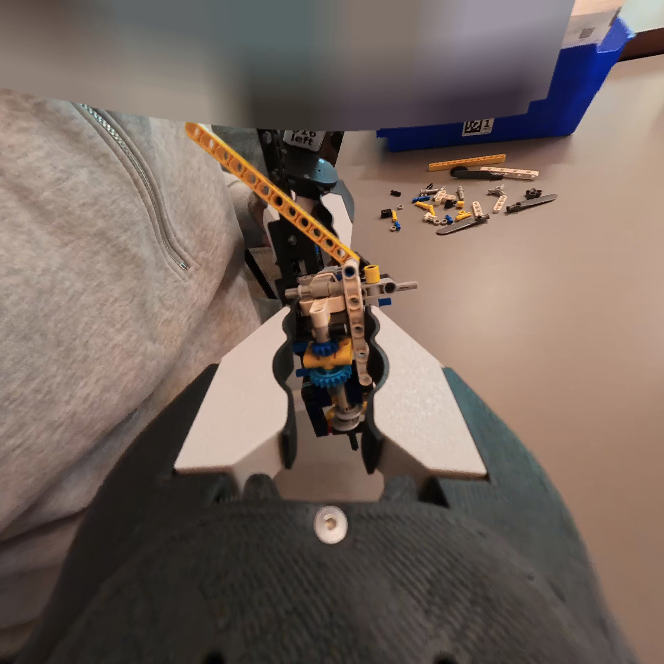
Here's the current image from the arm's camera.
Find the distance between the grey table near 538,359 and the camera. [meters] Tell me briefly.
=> Approximately 0.247 m.
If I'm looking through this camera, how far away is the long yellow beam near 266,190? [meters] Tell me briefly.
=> Approximately 0.143 m.
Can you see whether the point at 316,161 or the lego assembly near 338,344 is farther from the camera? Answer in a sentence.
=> That's the point at 316,161.
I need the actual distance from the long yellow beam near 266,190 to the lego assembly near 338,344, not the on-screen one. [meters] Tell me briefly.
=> Best guess: 0.087 m.
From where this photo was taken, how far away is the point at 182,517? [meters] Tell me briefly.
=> Depth: 0.054 m.
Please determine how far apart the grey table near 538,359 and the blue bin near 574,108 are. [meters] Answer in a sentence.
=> It comes to 0.380 m.
